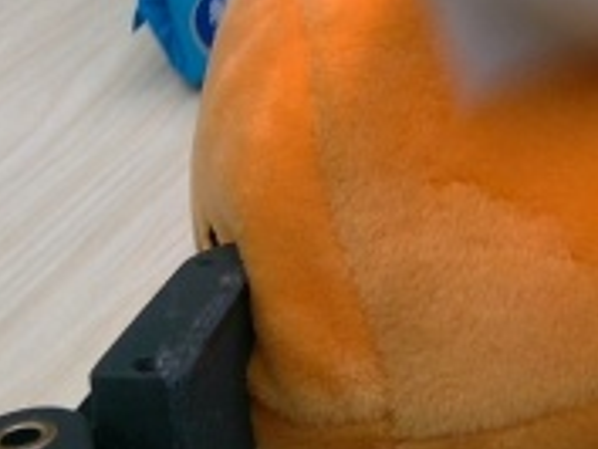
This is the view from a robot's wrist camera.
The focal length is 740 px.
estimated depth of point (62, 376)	21.6 cm.
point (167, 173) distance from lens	27.5 cm.
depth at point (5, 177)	29.2 cm.
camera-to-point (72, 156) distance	29.3 cm.
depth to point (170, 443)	6.9 cm.
